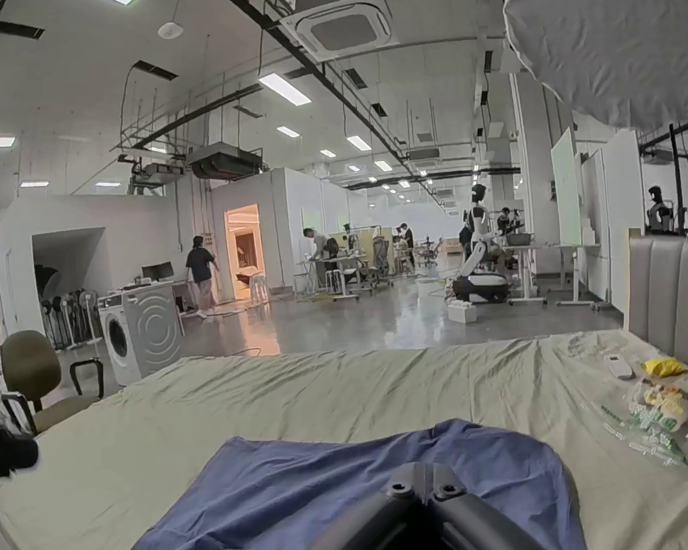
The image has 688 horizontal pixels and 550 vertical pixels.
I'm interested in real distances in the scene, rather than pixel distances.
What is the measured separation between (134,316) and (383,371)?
2457 mm

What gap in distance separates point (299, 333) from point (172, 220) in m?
5.73

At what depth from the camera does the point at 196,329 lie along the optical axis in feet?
17.78

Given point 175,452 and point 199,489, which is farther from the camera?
point 175,452

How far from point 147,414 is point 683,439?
1.35 metres

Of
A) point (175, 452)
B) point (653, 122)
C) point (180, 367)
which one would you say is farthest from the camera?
point (180, 367)

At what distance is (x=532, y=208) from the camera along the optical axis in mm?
5168

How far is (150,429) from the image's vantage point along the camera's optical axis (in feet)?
2.56

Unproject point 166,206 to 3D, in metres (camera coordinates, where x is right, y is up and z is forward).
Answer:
(-4.493, 1.782, 7.711)

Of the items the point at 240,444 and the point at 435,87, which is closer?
the point at 240,444

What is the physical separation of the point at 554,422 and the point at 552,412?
0.131 feet

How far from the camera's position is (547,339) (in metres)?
0.98

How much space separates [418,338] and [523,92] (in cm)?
527.2

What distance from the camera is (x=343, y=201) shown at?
830.9cm

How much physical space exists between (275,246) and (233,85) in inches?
151.93

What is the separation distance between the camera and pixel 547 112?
499.2 centimetres

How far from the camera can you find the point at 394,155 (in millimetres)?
7830

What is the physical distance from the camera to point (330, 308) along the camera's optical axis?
17.516ft

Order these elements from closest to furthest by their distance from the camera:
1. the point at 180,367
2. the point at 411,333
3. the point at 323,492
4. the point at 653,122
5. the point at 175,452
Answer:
the point at 323,492, the point at 175,452, the point at 653,122, the point at 180,367, the point at 411,333

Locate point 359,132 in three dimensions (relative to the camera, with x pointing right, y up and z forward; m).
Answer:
(0.246, 3.540, 7.907)

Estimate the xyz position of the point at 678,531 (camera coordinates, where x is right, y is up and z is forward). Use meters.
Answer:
(0.395, -0.310, 0.167)

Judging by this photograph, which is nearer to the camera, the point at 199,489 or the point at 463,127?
the point at 199,489

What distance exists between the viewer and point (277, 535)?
0.38 metres
